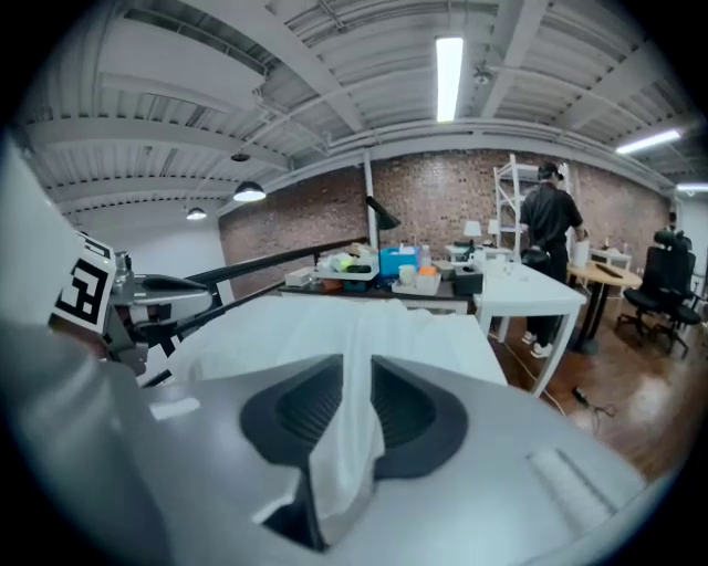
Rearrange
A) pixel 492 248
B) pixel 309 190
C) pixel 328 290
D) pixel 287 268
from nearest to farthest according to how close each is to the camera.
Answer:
pixel 328 290 < pixel 492 248 < pixel 309 190 < pixel 287 268

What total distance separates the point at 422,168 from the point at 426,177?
17.3 centimetres

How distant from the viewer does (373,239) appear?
114.25 inches

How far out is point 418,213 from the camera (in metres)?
2.628

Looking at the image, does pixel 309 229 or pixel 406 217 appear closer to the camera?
pixel 406 217

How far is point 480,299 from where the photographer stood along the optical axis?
0.620m

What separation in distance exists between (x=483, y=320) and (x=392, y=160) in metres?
2.945

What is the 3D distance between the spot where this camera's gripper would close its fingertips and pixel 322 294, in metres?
0.903

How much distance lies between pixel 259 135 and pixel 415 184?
97.36 inches

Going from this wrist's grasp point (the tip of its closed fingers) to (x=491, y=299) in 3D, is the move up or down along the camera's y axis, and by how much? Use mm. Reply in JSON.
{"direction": "down", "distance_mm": 48}

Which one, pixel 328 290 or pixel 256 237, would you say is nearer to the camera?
pixel 328 290

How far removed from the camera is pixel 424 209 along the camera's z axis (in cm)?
257.6

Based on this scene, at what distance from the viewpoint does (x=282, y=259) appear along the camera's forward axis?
1.252 metres

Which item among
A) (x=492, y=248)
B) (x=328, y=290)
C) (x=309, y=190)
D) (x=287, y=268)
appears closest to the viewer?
(x=328, y=290)

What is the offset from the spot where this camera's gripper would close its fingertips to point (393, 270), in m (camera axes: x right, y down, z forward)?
(0.262, -0.088, 1.014)

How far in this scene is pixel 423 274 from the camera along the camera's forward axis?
79.3cm

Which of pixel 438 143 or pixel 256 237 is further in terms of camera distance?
pixel 256 237

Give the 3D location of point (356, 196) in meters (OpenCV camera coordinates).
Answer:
(0.017, -1.495, 2.969)

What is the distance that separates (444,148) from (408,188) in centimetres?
91.9

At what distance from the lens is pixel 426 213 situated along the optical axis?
2.580 meters

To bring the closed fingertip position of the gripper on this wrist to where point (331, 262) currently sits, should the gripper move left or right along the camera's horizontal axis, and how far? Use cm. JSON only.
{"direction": "left", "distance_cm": 13.9}

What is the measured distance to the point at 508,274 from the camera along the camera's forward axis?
829 mm

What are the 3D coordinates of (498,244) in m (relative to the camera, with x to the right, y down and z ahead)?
(2.183, -0.468, 2.076)

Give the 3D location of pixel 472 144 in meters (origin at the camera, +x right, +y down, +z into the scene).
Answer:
(1.899, -2.131, 1.944)

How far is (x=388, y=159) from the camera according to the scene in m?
2.568

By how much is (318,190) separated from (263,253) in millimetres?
2393

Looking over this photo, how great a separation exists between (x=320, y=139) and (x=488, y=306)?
317.3cm
